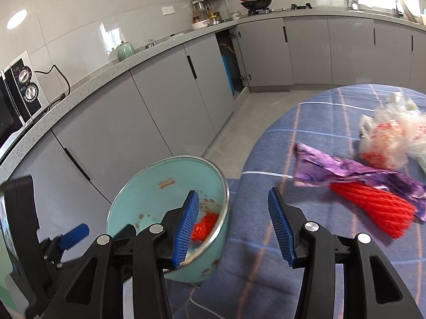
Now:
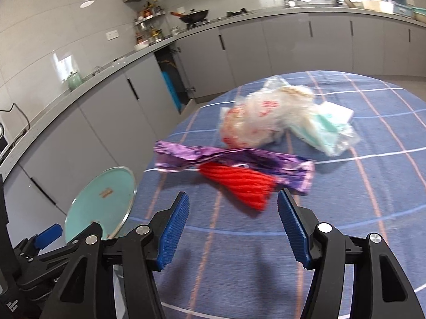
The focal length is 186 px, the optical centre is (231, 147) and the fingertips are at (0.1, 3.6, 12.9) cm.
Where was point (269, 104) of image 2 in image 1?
[421, 129]
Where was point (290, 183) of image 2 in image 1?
[418, 212]
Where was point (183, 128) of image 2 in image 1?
[289, 124]
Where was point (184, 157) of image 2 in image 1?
[333, 171]
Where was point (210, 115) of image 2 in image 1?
[318, 115]
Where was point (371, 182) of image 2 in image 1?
out of view
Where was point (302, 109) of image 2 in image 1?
out of view
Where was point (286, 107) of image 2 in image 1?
out of view
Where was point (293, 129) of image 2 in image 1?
[421, 157]
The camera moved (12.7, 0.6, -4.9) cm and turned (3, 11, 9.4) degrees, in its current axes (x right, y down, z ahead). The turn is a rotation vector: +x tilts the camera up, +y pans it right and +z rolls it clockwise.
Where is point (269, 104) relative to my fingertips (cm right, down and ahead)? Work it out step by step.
Match in image 1: (421, 129)
Lens distortion: too large to triangulate
Depth by eye ≈ 19.9 cm
Right of the camera ≈ 4.3 cm
Down from the camera ≈ -4.8 cm
Offset = (right, down, depth) - fingertips = (4.3, -4.8, 19.9) - (0.1, 3.6, 12.9) = (4.2, -8.4, 7.0) cm
Would the fingertips close on that exact spot? no
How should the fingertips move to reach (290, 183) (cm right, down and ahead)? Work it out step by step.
Match in image 1: (418, 212)
Lens distortion: too large to triangulate
Depth by eye ≈ 19.8 cm
Right of the camera ≈ 6.6 cm
Down from the camera ≈ 4.1 cm
Offset = (right, down, depth) - fingertips = (6.6, 4.1, 19.8) - (0.1, 3.6, 12.9) = (6.5, 0.5, 6.9) cm
Would the fingertips close on that exact spot? no
